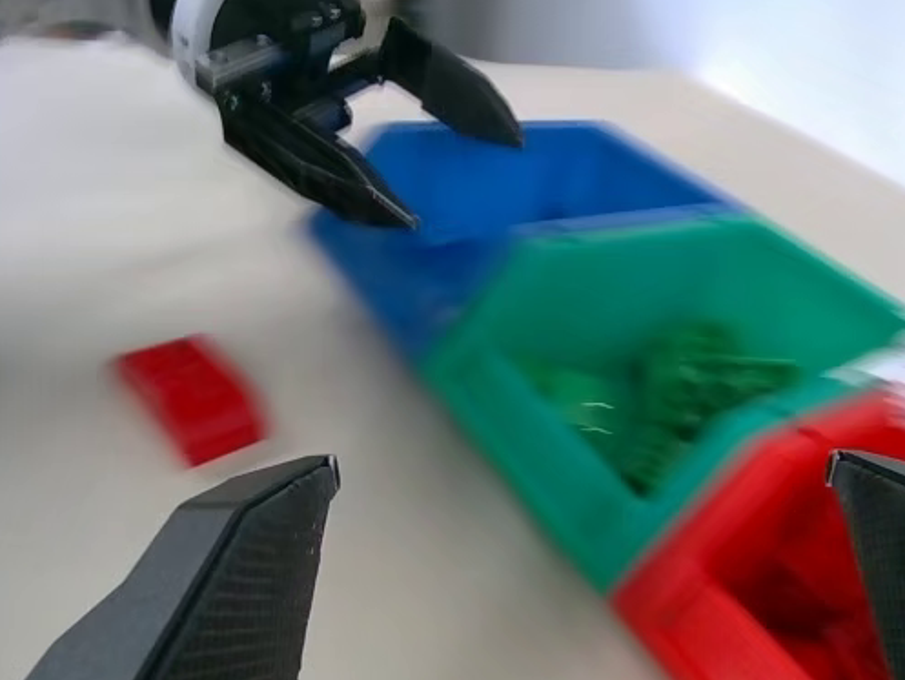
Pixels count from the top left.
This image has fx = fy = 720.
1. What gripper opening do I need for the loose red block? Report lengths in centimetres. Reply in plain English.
Just about 3.2 centimeters.
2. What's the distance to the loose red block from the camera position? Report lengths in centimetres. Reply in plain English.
25.7 centimeters or so.
